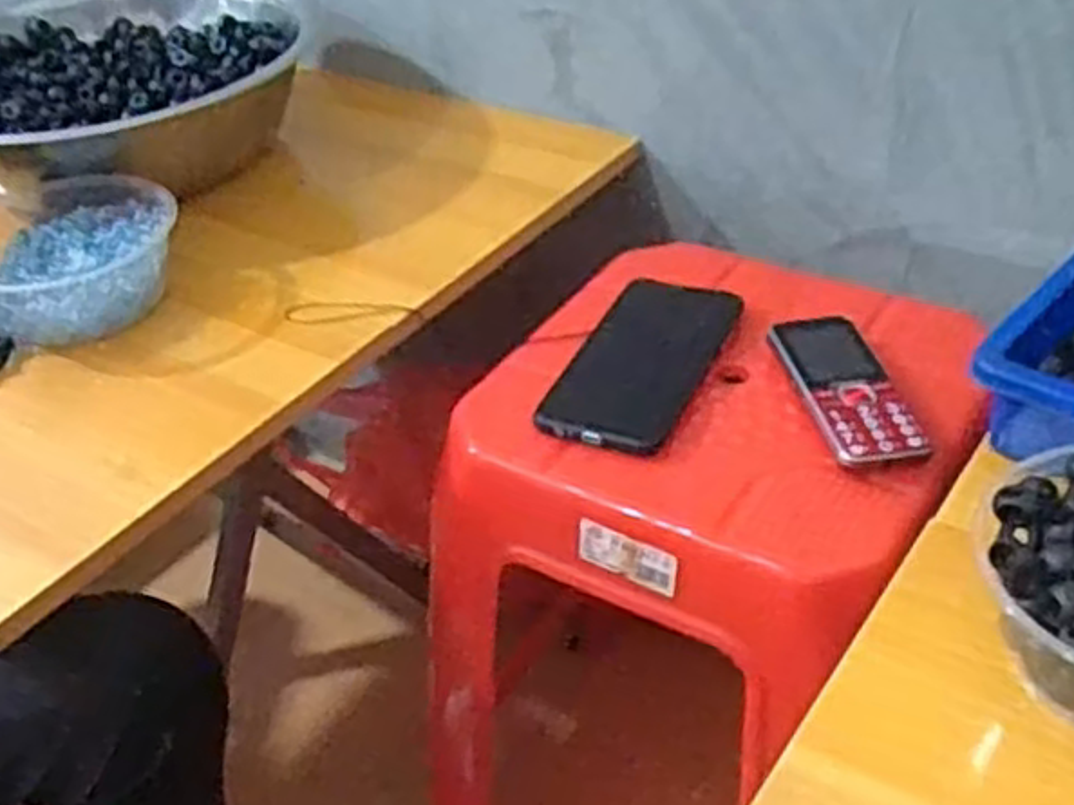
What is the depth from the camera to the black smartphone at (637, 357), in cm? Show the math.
Edges: (684, 285), (585, 446)
Real size across the line of sight: about 11.4 cm
Size in the image = sqrt((684 - 585)^2 + (446 - 285)^2) = 189 px
Focal length: about 1170 px
Distance = focal length * real size / size in the image = 1170 * 11.4 / 189 = 70.6 cm
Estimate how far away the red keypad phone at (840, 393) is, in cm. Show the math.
Edges: (809, 319), (891, 465)
Real size across the line of sight: about 9.5 cm
Size in the image = sqrt((891 - 809)^2 + (465 - 319)^2) = 167 px
Distance = focal length * real size / size in the image = 1170 * 9.5 / 167 = 66.6 cm
